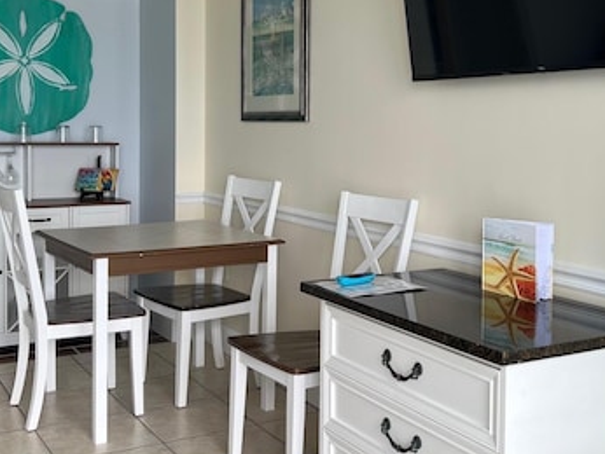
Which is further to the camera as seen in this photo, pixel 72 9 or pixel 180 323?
pixel 72 9

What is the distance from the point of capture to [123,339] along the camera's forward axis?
479 cm

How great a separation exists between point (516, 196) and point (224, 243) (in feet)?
4.39

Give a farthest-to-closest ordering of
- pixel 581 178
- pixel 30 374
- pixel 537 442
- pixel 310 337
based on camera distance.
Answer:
pixel 30 374 > pixel 310 337 > pixel 581 178 > pixel 537 442

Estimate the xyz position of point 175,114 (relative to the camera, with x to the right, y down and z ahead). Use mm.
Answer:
(-731, -653, 4740)

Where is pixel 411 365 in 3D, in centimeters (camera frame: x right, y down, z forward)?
(29, 37, 221)

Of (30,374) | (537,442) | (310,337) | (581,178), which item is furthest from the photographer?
(30,374)

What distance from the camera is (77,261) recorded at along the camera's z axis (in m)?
3.34

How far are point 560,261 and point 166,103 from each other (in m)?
2.97

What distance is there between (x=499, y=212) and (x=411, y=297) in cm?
49

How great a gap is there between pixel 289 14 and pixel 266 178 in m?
0.85

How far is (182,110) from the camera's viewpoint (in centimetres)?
474

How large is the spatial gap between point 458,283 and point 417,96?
78 cm

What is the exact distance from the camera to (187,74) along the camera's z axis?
473cm

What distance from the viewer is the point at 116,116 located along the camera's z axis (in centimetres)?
526

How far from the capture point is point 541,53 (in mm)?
2406

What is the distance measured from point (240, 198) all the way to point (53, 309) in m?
1.07

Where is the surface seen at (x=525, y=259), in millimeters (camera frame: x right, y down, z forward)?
(647, 92, 2391)

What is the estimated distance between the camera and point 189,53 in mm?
4717

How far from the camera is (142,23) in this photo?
204 inches

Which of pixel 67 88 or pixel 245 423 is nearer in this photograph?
pixel 245 423

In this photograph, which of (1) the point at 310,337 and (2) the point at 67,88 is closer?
(1) the point at 310,337

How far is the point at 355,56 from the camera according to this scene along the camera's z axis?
3.40m
